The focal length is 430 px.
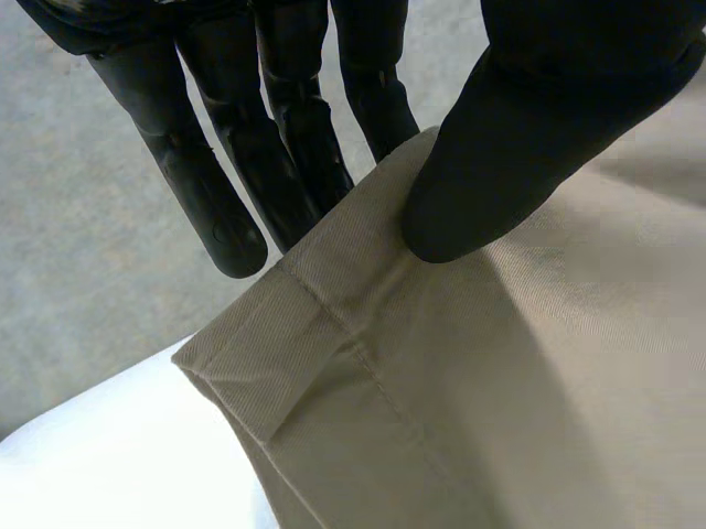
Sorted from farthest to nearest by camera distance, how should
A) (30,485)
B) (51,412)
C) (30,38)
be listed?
(51,412) > (30,38) > (30,485)

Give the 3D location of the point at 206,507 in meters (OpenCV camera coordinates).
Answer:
(-0.103, 0.168, 0.301)

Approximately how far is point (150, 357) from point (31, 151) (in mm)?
309

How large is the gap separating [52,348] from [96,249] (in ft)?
0.489

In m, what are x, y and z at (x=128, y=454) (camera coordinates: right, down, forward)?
(-0.212, 0.175, 0.403)

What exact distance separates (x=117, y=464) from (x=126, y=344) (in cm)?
25.7

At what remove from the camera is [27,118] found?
1.713ft

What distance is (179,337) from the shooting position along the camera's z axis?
0.640 metres

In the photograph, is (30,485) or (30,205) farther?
(30,205)

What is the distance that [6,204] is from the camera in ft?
1.746

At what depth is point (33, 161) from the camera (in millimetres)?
534

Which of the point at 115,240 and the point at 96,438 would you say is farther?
the point at 115,240

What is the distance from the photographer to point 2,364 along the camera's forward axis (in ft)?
1.855

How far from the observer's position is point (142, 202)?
1.928ft

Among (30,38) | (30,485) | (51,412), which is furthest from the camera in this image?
(51,412)

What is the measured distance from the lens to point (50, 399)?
0.594 meters

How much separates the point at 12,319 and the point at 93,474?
29.0 centimetres

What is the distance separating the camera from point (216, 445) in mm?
361

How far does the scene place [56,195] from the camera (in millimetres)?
550

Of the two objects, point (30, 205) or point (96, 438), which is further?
point (30, 205)

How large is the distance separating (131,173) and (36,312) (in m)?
0.222

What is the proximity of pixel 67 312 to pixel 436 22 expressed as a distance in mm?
699

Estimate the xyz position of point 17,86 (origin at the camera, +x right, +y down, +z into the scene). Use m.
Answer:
(-0.402, -0.217, 0.513)
